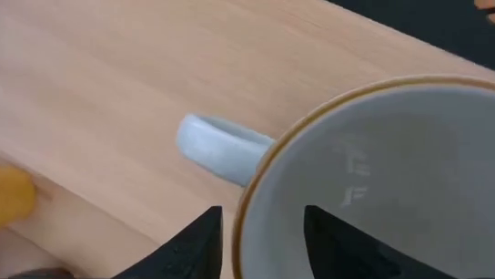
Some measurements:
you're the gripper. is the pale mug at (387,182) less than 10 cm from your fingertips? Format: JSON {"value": true}
